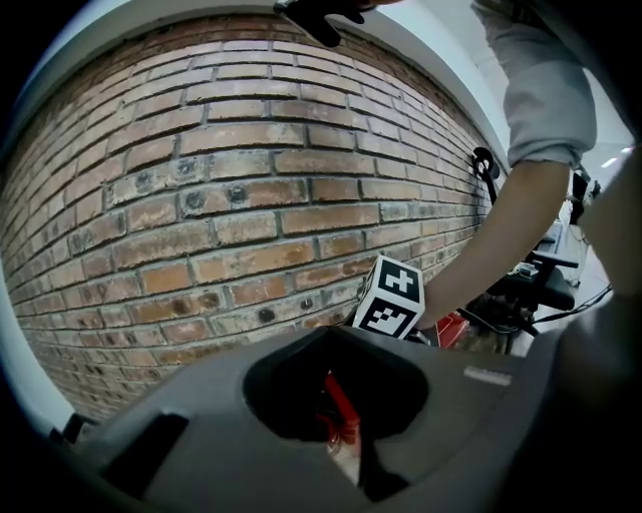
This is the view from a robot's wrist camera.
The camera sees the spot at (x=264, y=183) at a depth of 24.7 centimeters.
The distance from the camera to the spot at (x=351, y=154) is 30.2 centimeters.
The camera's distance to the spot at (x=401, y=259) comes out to 41.8 centimeters.
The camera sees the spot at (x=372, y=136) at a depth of 31.5 centimeters.
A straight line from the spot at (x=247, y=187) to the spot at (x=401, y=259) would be 42.8 centimeters long.
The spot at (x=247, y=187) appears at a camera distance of 23.7 centimeters.
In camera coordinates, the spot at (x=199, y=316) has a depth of 23.4 centimeters.
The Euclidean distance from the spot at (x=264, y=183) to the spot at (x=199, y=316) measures 28.3 centimeters.
